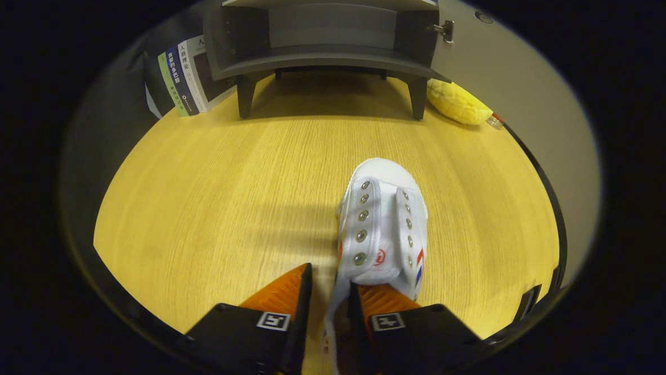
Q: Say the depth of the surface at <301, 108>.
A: 308 mm
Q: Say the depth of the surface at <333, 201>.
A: 186 mm
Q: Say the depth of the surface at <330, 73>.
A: 452 mm
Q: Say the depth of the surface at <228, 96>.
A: 382 mm
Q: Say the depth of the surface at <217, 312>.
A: 57 mm
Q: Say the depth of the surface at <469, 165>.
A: 213 mm
